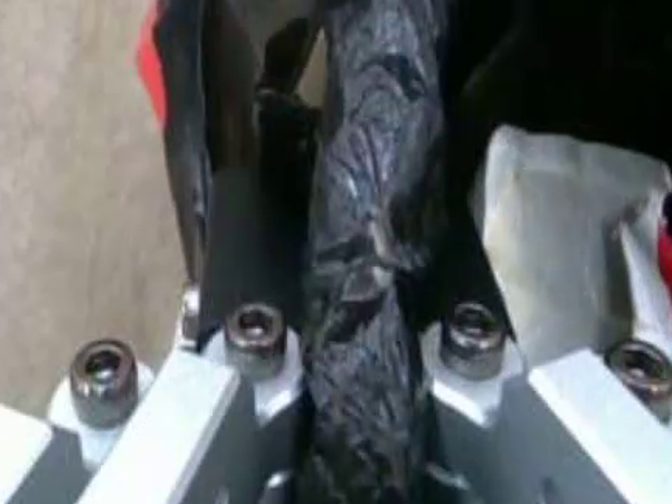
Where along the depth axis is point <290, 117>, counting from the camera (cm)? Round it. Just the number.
13
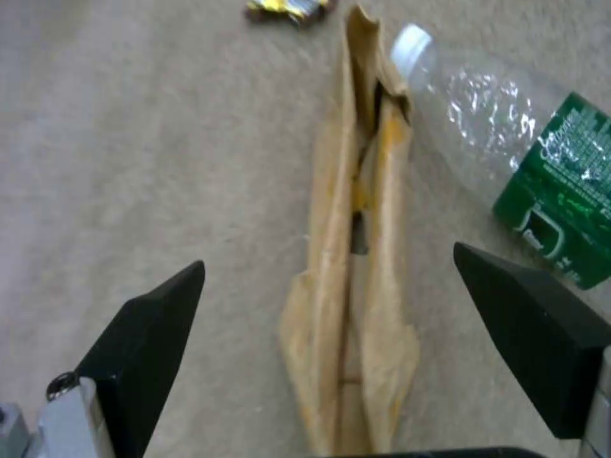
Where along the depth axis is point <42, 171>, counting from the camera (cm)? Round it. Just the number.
26
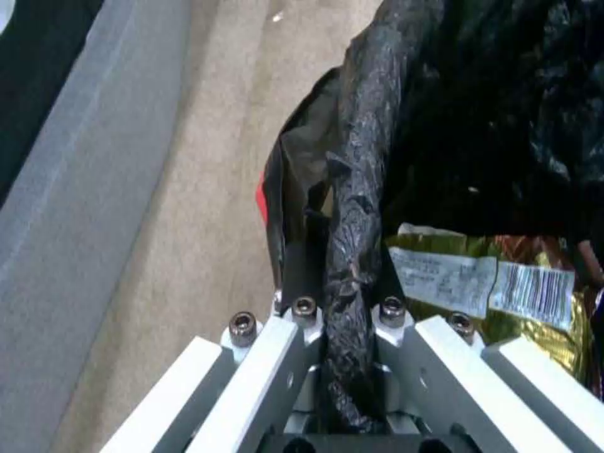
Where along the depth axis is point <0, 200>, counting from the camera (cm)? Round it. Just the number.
30
